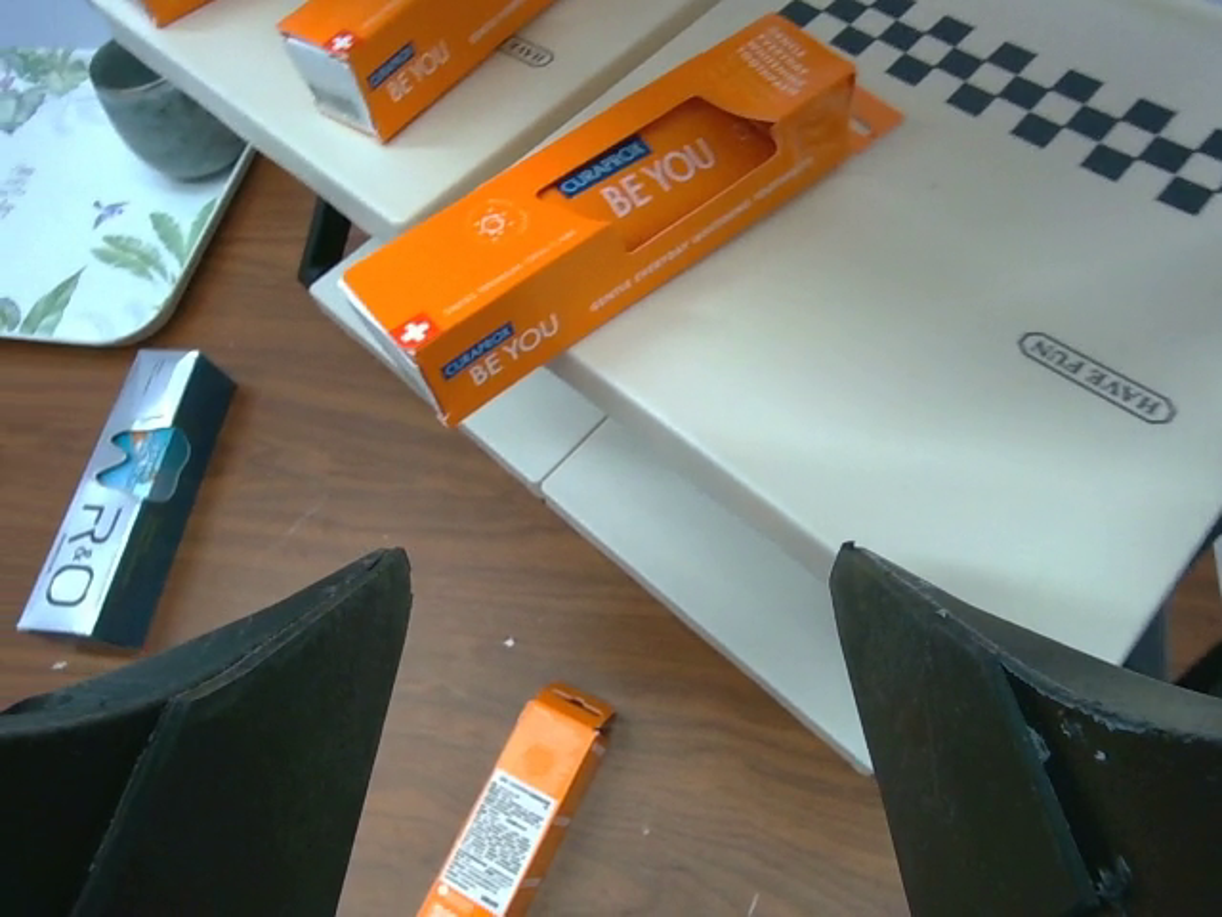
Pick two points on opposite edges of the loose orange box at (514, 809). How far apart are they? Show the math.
Actual size ≈ 4.6 cm
Opposite edges: (481, 793), (563, 834)
Size in the image = √((563 - 481)² + (834 - 793)²) = 92 px
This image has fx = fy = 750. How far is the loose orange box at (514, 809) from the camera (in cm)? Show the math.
Distance = focal length · actual size / size in the image = 750 · 4.6 / 92 = 37.5 cm
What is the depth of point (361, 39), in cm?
23.8
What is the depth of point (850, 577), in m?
0.138
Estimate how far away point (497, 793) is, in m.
0.357
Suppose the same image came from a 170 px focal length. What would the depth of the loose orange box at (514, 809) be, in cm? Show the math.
Distance = focal length · actual size / size in the image = 170 · 4.6 / 92 = 8.5 cm
